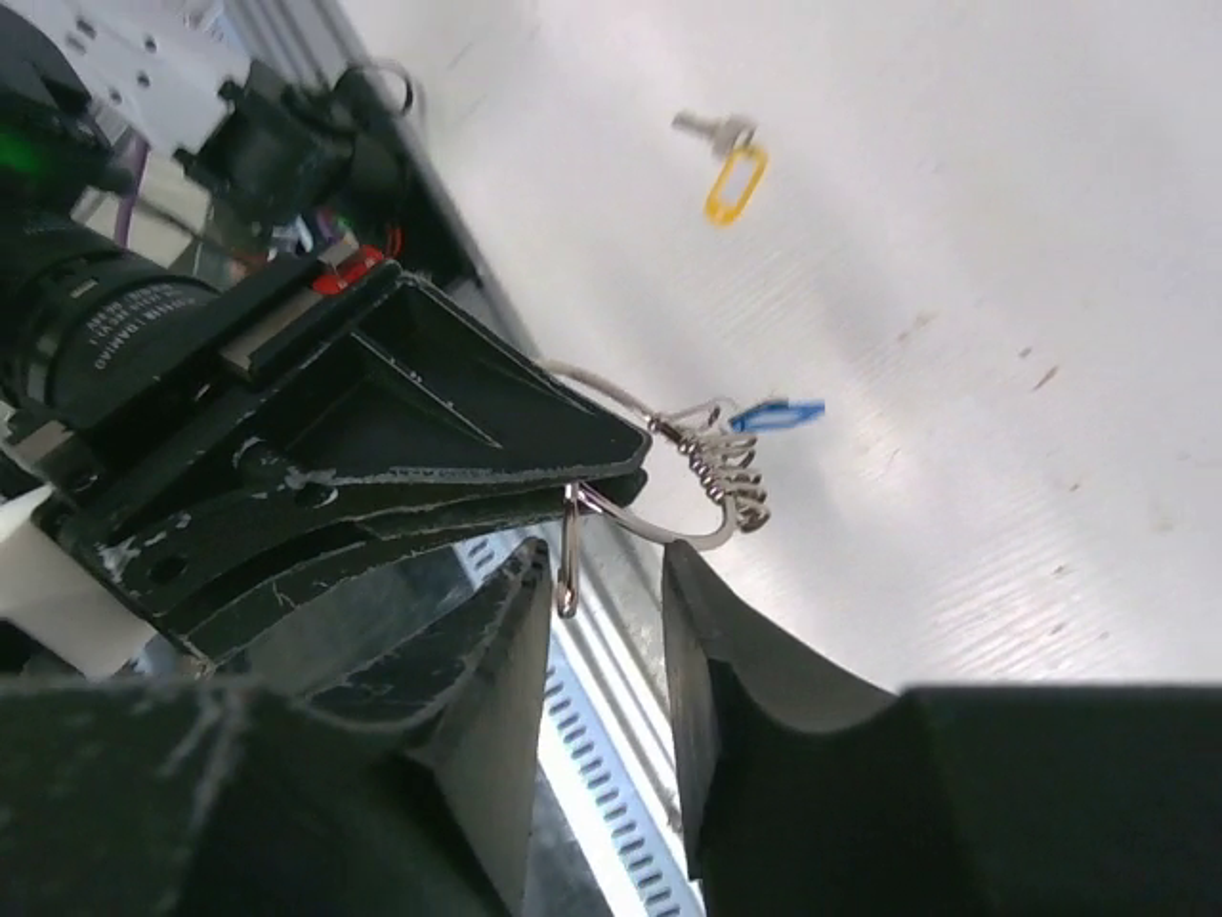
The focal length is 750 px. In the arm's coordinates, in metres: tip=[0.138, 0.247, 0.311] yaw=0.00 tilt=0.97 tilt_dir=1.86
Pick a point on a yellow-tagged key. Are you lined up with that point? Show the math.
Yellow-tagged key: at (730, 174)
Spot straight below the gripper: (815, 511)
Gap right in the picture ~ -0.048 m
Gap up in the picture ~ 0.202 m
Picture right, in the arm's axes = (cos(yaw), sin(yaw)) = (cos(0.00), sin(0.00)) = (1.000, 0.000)
Picture up, in the arm's axes = (-sin(yaw), cos(yaw)) = (0.000, 1.000)
Move = gap right * picture right + gap up * picture up = -0.048 * (1.000, 0.000) + 0.202 * (0.000, 1.000) = (-0.048, 0.202) m
Target = tip + move = (0.138, 0.247) + (-0.048, 0.202) = (0.090, 0.449) m
Length of the move = sqrt((-0.048)**2 + 0.202**2) = 0.208 m
Lined up (within 0.02 m)? 0.208 >= 0.02, so no
